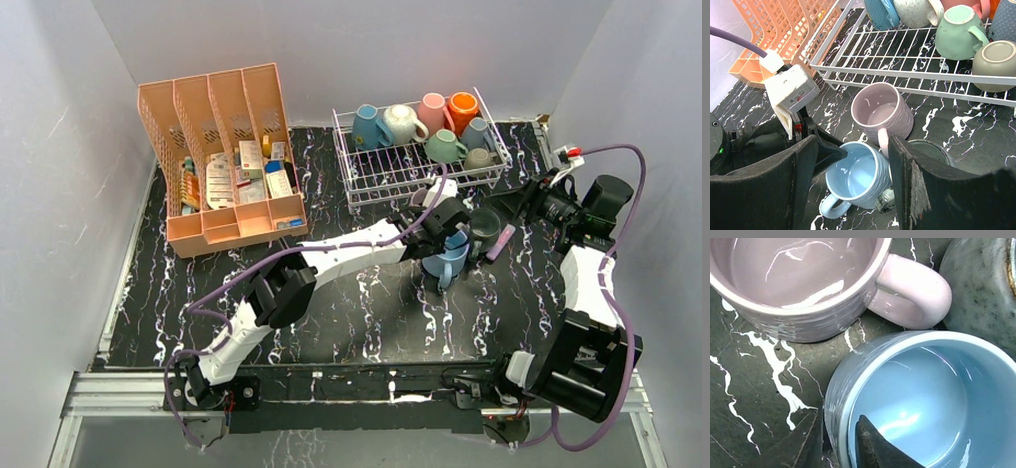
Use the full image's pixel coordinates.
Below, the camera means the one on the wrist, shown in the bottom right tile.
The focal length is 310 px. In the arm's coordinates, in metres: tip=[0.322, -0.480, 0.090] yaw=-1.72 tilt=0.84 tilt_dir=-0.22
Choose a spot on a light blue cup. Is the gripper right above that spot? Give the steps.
Light blue cup: pixel (943, 408)
Spot straight below the gripper: (838, 419)
Offset right in the image ≈ 0.070 m
Offset up in the image ≈ -0.001 m
Image right, in the arm's axes = (cos(yaw), sin(yaw)) = (cos(-1.72), sin(-1.72)) = (-0.149, -0.989)
Image up, in the arm's axes = (-sin(yaw), cos(yaw)) = (0.989, -0.149)
Move = offset right × image right + offset up × image up = 0.070 × (-0.149, -0.989) + (-0.001) × (0.989, -0.149) = (-0.011, -0.069) m
New position = tip + move = (0.322, -0.480) + (-0.011, -0.069) = (0.311, -0.549) m
Length of the move = √((-0.011)² + (-0.069)²) = 0.070 m
Lined up (within 0.02 m)? 0.070 ≥ 0.02, so no
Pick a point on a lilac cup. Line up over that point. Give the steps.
Lilac cup: pixel (785, 259)
Spot straight below the gripper: (838, 419)
Offset right in the image ≈ -0.032 m
Offset up in the image ≈ 0.096 m
Image right, in the arm's axes = (cos(yaw), sin(yaw)) = (cos(-1.72), sin(-1.72)) = (-0.149, -0.989)
Image up, in the arm's axes = (-sin(yaw), cos(yaw)) = (0.989, -0.149)
Move = offset right × image right + offset up × image up = -0.032 × (-0.149, -0.989) + 0.096 × (0.989, -0.149) = (0.100, 0.017) m
New position = tip + move = (0.322, -0.480) + (0.100, 0.017) = (0.422, -0.463) m
Length of the move = √(0.100² + 0.017²) = 0.101 m
Lined up before moving (within 0.02 m)? 0.101 ≥ 0.02, so no
